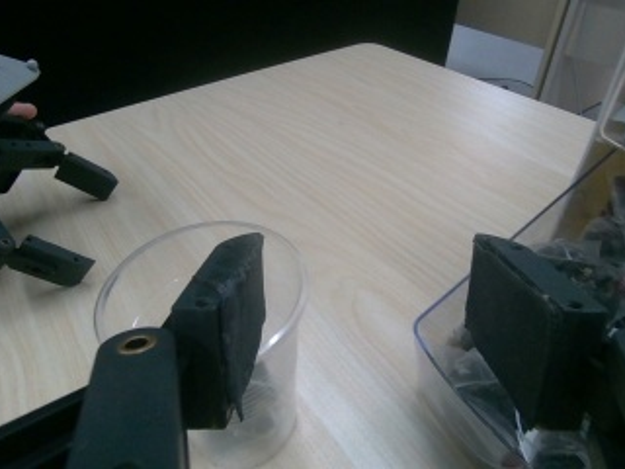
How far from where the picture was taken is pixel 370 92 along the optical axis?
19.03 inches

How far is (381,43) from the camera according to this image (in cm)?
113.9

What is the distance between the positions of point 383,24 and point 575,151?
87.6 centimetres

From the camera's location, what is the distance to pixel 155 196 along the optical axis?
0.348 meters

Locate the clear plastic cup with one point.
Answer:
[272,399]

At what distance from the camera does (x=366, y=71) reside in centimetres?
53.0

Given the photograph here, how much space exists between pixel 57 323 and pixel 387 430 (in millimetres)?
198

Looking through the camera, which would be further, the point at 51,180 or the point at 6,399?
the point at 51,180

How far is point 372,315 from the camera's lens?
248mm

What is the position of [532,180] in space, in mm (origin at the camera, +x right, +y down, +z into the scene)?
(184, -45, 347)

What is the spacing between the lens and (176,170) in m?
0.374

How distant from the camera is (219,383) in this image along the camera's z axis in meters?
0.073

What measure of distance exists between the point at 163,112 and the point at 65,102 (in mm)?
386

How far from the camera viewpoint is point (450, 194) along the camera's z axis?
334 mm

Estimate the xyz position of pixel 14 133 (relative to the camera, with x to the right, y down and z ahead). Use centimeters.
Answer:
(-20.8, -7.0, 30.1)

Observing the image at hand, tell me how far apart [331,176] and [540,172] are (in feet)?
0.586

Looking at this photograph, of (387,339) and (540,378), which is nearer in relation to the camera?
(540,378)

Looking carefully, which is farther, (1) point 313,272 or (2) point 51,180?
(2) point 51,180
